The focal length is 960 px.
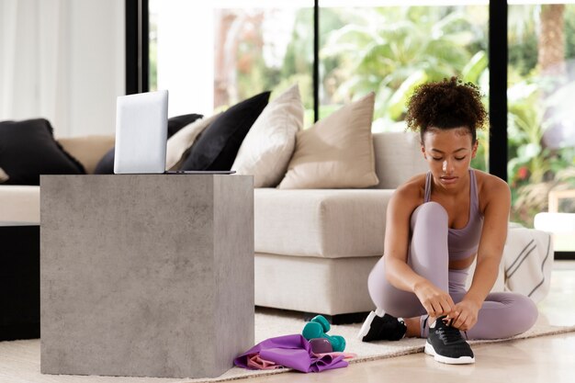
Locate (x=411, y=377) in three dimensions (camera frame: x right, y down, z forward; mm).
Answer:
(326, 492, 2535)

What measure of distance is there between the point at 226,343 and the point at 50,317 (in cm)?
47

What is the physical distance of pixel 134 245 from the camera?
2.53 m

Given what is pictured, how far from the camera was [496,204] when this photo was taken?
2971 mm

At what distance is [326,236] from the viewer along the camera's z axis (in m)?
3.49

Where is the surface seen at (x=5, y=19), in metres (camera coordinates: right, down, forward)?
(-2.19, -1.34, 7.46)

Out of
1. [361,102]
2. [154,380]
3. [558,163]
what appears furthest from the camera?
[558,163]

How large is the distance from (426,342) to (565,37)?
12.8 ft

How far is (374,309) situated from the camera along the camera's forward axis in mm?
3615

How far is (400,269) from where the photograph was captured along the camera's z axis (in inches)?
112

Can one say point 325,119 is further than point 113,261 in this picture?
Yes

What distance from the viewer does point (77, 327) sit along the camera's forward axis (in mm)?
2561

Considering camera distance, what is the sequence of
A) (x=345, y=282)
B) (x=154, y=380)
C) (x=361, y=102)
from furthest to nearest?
(x=361, y=102) → (x=345, y=282) → (x=154, y=380)

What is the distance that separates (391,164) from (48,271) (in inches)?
76.3

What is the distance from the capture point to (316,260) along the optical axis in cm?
360

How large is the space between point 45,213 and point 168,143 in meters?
2.32

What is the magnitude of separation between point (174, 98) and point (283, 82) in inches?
33.2

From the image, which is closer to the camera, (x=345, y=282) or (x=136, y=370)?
(x=136, y=370)

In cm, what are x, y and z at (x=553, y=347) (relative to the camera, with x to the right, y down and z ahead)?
(84, 49, 303)

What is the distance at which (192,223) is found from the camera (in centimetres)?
250

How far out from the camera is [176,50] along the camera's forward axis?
22.7 ft

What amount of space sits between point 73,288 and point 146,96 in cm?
55

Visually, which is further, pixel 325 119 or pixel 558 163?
pixel 558 163
